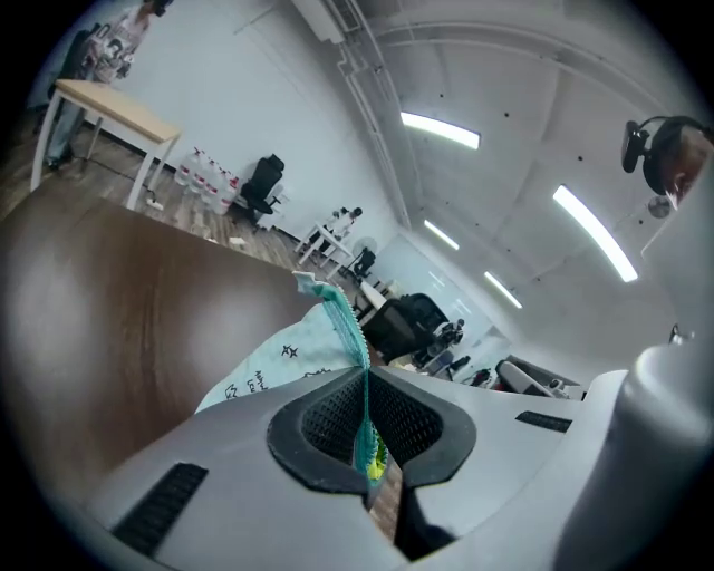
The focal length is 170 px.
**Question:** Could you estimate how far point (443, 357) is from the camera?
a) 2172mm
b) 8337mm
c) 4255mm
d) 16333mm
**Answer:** c

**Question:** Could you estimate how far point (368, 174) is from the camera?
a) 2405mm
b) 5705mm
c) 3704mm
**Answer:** c

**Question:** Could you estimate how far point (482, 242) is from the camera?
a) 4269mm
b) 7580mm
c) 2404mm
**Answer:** a

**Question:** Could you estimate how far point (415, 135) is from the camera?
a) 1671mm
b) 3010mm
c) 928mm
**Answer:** b

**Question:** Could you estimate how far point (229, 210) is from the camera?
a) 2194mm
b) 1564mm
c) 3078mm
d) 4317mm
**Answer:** a

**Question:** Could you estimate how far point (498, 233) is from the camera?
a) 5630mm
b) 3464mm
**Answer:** b

